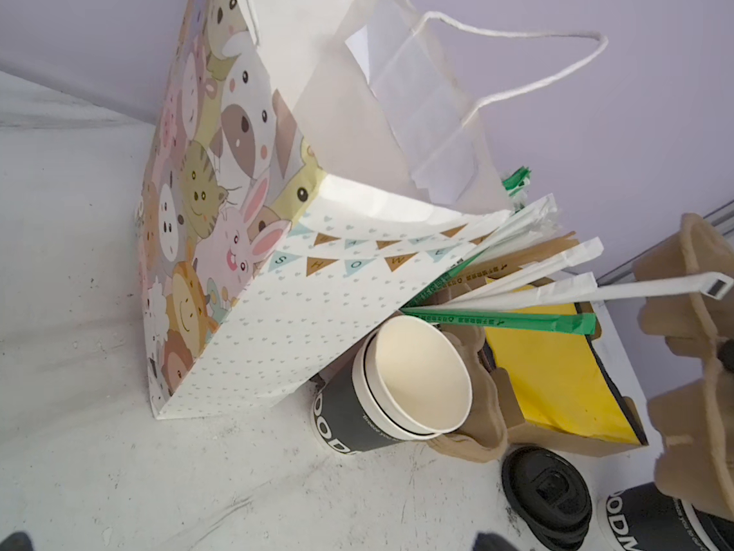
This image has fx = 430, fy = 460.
Query: Is the carrier @ column 723, row 426 out past 49 centimeters from the camera?
Result: No
Query: How far back from the lens is the point at column 476, row 186? No need to be exact.
Result: 25 centimeters
Query: Tell me the distance from the viewpoint to the white paper bag @ column 288, row 293. No need to be exact.
Result: 22 centimeters
